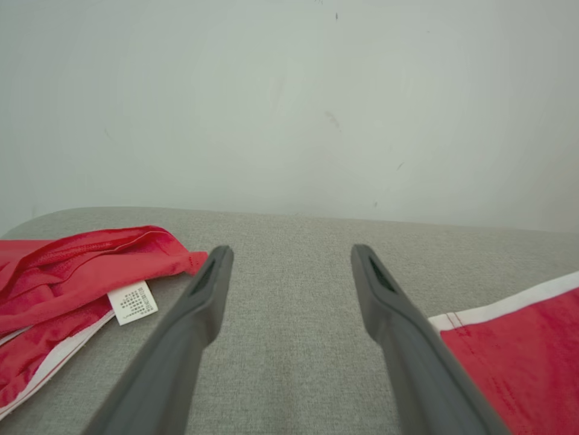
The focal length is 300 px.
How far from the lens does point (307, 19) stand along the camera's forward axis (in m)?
0.495

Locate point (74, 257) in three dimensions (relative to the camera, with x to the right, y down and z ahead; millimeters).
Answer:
(-178, 33, 238)

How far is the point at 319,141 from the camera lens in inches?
23.28

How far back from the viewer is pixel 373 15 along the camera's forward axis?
498mm

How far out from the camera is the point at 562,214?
0.715 m

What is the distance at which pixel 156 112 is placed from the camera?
545mm

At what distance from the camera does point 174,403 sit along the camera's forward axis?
0.060m

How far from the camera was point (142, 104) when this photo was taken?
1.765ft

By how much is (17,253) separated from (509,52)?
0.755m

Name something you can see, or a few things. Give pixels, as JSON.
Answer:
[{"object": "garment", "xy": [562, 356]}]

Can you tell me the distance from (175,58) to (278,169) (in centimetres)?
26.6

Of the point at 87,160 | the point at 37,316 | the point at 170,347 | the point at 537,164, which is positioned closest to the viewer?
the point at 170,347

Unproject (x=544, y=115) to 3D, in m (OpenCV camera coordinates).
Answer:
(0.514, -0.205, 0.594)

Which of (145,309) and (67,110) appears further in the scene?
(67,110)

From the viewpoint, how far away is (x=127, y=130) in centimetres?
55.8

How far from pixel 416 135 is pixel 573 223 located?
0.511 metres

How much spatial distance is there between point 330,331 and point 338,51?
482mm

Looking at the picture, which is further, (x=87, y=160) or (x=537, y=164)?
(x=537, y=164)
